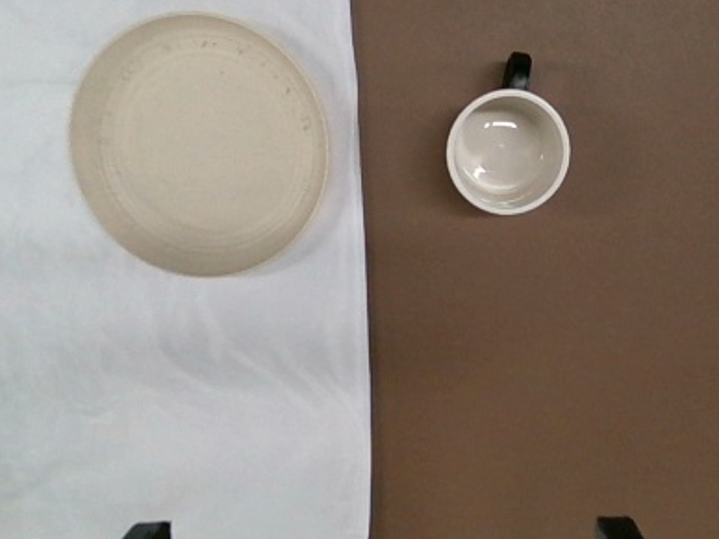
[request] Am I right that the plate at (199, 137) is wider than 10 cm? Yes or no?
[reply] yes
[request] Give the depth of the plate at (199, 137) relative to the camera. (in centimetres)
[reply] That's 64 cm.
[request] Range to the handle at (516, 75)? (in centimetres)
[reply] Looks like 60 cm.
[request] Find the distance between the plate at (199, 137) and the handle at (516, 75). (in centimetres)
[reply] About 28 cm apart.
